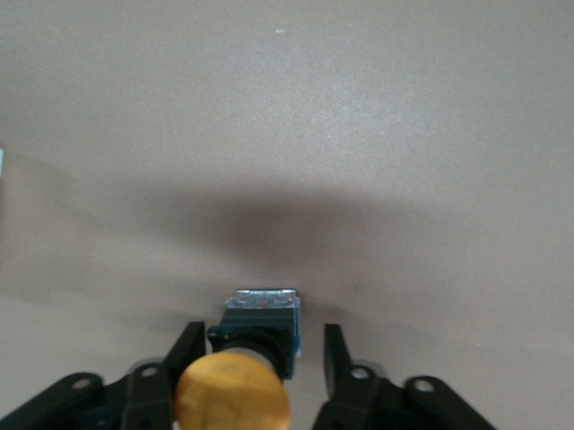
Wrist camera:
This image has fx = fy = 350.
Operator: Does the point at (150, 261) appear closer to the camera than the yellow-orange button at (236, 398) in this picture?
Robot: No
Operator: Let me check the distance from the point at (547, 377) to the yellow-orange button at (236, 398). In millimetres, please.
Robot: Approx. 179 mm
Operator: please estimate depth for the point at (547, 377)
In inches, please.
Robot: Approx. 7.4 in
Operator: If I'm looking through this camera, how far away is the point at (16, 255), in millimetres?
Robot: Approx. 191 mm
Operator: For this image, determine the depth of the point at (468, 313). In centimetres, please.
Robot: Approx. 18.4 cm
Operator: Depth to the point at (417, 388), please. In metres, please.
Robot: Approx. 0.104 m
